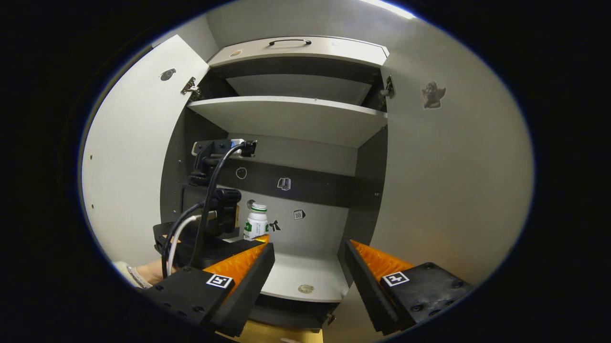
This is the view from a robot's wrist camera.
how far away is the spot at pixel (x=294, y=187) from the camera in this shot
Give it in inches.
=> ~19.5 inches
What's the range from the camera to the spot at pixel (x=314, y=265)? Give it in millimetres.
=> ~400 millimetres
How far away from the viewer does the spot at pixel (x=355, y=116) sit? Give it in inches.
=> ~11.2 inches
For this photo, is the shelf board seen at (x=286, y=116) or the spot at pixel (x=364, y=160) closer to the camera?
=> The shelf board seen at (x=286, y=116)
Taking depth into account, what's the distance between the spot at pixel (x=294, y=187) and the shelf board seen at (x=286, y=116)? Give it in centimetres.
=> ~25.8 centimetres
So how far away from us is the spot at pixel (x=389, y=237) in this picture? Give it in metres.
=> ~0.170 metres
